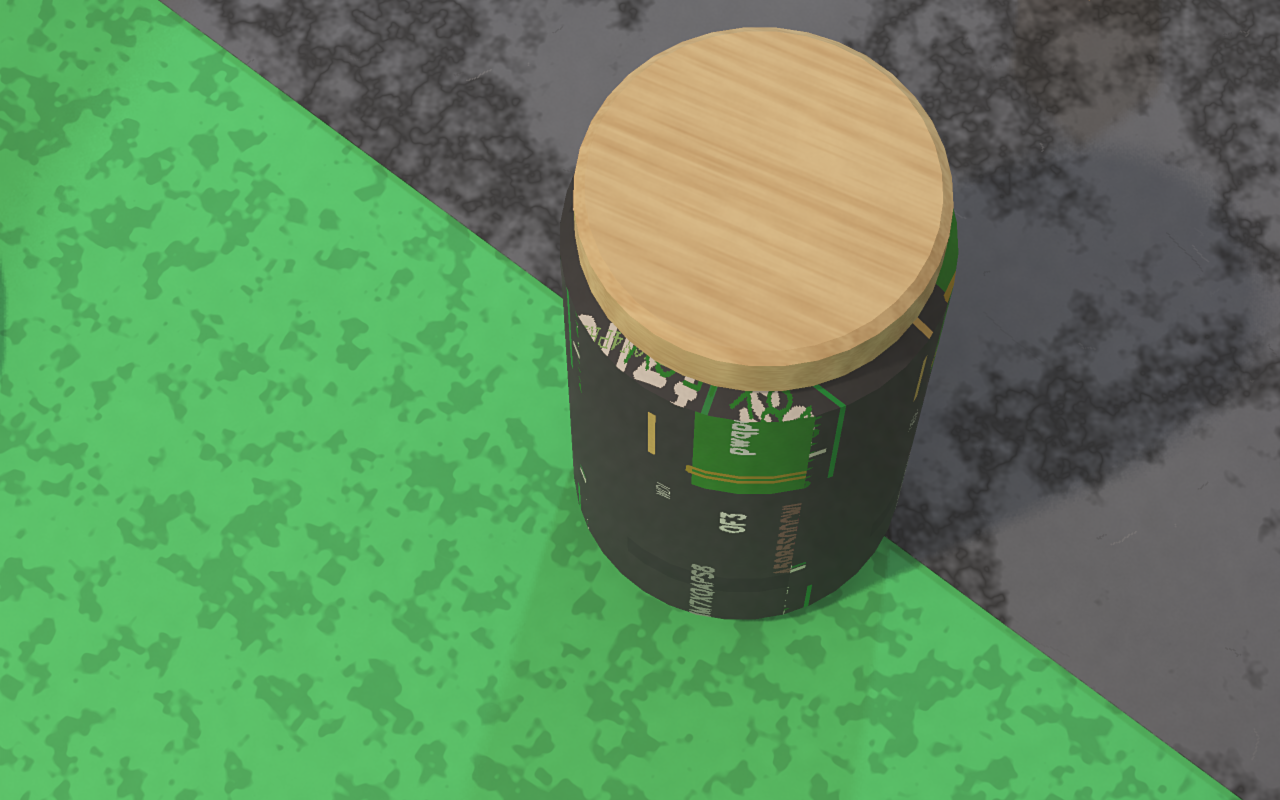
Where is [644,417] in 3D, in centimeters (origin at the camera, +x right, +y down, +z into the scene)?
(0.1, 0.3, 47.8)

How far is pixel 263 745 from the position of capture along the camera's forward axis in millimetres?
563

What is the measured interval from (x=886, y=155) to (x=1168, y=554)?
0.521 feet

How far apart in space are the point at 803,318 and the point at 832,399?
0.068 feet

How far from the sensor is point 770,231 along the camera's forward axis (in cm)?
45.5

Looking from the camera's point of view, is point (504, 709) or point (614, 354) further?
point (504, 709)

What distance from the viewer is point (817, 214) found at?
45.6 centimetres

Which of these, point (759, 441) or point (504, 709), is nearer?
point (759, 441)

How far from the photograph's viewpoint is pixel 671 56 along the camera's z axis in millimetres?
468

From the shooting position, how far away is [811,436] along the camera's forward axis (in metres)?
0.47

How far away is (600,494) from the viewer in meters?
0.54

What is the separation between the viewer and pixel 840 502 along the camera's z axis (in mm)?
514

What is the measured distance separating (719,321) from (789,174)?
0.101 feet

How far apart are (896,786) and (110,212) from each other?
224 mm

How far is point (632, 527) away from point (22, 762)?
14.2cm

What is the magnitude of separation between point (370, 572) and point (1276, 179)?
0.751 feet

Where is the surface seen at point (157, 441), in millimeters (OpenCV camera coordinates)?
(-108, 9, 590)

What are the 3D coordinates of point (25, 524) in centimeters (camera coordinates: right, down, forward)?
(-13.6, 2.8, 58.3)

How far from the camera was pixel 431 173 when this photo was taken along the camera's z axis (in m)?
0.61

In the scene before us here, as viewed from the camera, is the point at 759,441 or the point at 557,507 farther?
the point at 557,507

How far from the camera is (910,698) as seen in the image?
1.861ft
